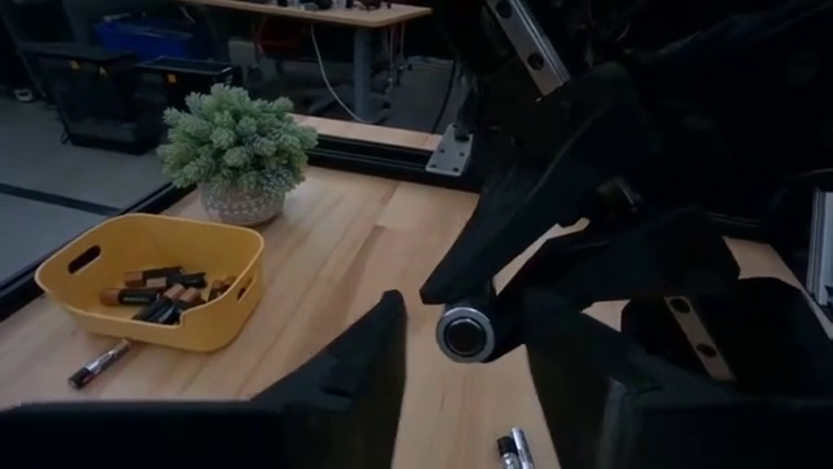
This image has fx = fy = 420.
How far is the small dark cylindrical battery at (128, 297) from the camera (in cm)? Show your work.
Real span ≈ 5.0 cm
Opposite edges: (99, 297), (158, 297)
Span in pixels = 158 - 99 = 59 px
Distance from the camera = focal length · real span / span in pixels = 420 · 5.0 / 59 = 35.6 cm
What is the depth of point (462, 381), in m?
0.328
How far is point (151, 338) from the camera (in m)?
0.322
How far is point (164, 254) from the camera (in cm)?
40.4
